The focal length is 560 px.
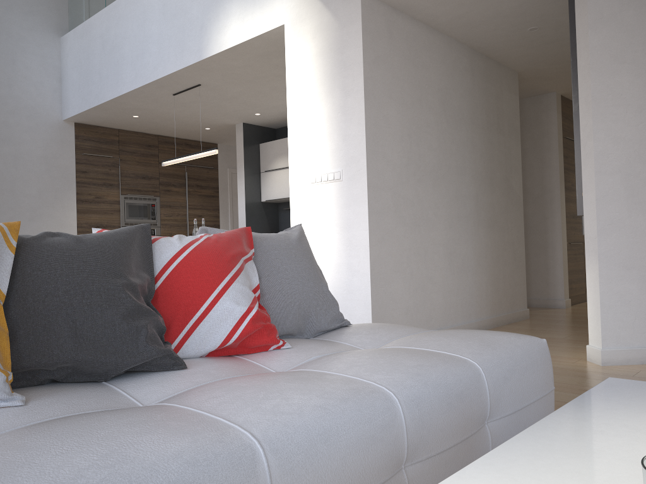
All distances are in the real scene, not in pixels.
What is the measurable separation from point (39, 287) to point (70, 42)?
652cm

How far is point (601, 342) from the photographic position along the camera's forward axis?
3351mm

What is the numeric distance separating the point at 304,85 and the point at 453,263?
1.85 metres

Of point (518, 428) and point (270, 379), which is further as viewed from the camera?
point (518, 428)

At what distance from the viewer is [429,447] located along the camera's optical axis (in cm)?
134

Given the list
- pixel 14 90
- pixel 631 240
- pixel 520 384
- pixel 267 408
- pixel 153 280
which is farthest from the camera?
pixel 14 90

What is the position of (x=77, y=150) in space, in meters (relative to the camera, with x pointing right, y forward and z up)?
(-3.14, 7.17, 1.18)

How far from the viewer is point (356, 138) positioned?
3830mm

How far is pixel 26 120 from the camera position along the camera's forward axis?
22.1ft

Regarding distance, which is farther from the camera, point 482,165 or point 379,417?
point 482,165

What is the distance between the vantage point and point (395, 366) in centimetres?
146

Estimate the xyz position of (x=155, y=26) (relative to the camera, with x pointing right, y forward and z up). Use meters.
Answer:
(-1.66, 5.55, 2.14)

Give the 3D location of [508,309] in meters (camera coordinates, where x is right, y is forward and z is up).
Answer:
(1.77, 5.32, -0.64)

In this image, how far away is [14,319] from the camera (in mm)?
1305

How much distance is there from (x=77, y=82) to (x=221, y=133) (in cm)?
203

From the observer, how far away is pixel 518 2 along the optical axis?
4054 millimetres

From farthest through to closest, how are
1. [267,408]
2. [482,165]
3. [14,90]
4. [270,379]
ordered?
[14,90] > [482,165] > [270,379] > [267,408]

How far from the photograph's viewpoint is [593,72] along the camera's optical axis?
11.1ft

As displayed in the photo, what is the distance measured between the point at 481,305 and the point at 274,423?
414 cm

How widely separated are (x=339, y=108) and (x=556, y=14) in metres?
1.89

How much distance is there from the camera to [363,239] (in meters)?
3.80

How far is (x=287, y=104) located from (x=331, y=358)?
10.0 feet
